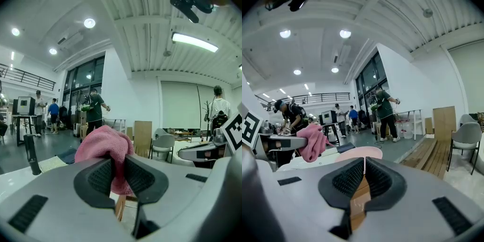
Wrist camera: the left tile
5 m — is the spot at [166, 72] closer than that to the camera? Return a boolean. True
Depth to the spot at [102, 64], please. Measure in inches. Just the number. 138.5
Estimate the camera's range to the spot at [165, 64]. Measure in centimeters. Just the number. 199.5
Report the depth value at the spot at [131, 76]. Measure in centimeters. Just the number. 265.1
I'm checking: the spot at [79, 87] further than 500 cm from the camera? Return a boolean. False
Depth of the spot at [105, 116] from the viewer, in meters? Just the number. 2.899
